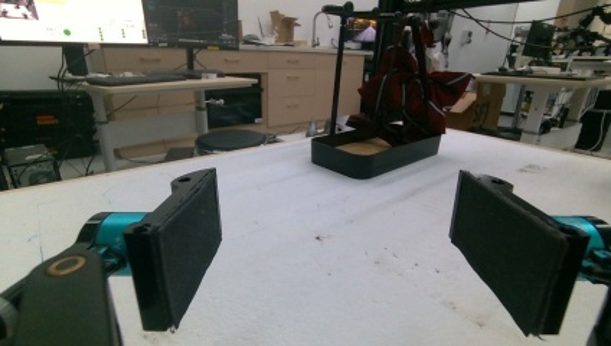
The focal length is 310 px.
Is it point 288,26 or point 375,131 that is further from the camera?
point 288,26

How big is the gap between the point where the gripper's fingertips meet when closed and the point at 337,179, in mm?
254

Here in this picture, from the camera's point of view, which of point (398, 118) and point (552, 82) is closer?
point (398, 118)

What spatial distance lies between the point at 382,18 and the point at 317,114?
2.893 metres

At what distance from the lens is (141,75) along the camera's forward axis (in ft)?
5.073

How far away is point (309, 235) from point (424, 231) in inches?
3.84

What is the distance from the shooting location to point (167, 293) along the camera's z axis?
0.226 feet

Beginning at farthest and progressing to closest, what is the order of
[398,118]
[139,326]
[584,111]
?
[584,111], [398,118], [139,326]

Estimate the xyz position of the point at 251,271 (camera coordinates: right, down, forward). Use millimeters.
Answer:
(-36, 66, 208)

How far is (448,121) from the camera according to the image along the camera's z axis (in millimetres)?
2164

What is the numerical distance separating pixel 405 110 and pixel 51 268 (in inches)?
18.60

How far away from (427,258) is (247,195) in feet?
0.589

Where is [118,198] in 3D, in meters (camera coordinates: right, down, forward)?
(-0.184, 0.025, 0.306)

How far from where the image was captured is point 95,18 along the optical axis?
1.365 m

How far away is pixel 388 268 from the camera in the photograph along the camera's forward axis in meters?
0.215

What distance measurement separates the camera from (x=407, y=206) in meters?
0.304

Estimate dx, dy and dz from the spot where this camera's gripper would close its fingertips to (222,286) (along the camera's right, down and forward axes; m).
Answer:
(-0.061, 0.063, 0.081)

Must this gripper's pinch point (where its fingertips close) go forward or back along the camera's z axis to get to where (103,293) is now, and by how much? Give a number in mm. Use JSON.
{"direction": "back", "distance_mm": 62}

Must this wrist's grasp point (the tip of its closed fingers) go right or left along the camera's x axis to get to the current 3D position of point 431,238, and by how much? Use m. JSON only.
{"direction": "right", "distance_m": 0.092}

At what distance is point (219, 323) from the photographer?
0.549 feet

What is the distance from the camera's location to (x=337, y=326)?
0.168 metres

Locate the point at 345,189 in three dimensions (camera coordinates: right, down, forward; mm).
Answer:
(43, 18, 340)

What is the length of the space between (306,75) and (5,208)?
2960mm

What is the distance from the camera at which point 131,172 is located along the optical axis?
371 mm

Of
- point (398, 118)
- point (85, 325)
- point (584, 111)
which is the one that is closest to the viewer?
point (85, 325)

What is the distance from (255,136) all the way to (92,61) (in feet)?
4.929
